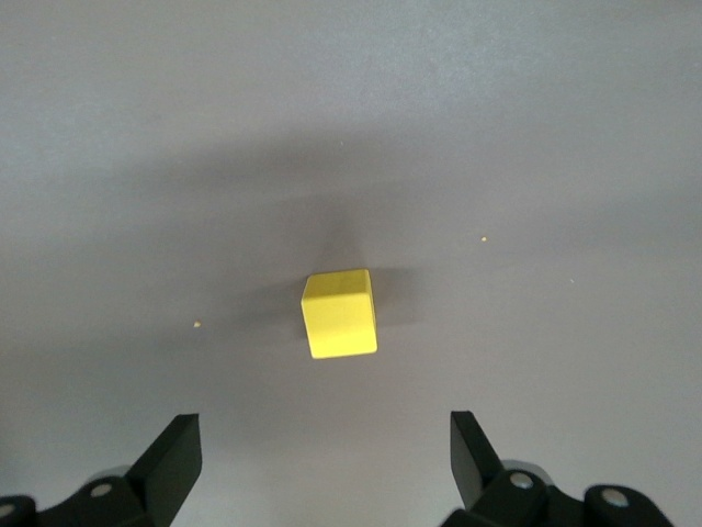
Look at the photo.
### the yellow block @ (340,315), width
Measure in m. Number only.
0.052

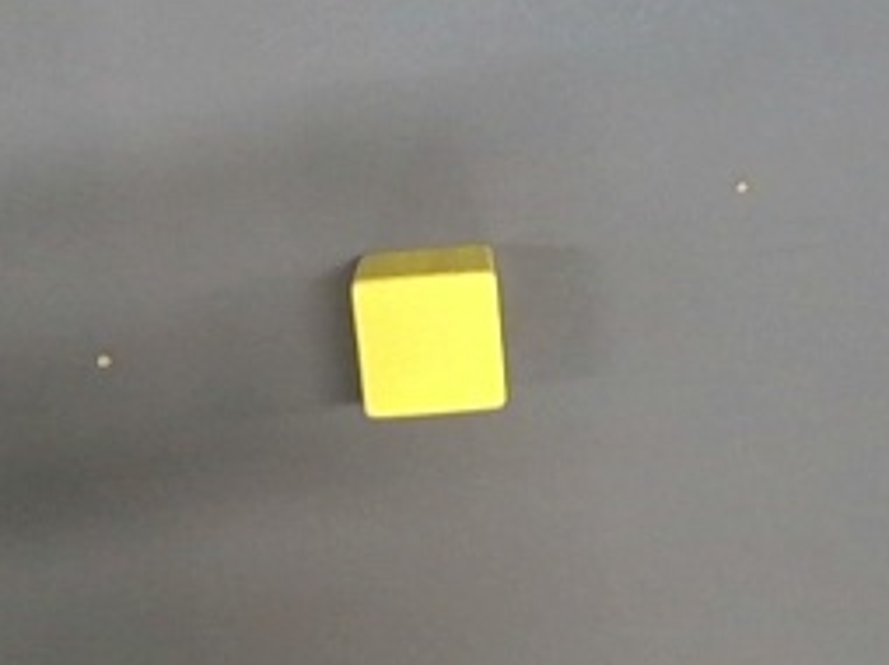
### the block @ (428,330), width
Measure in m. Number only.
0.052

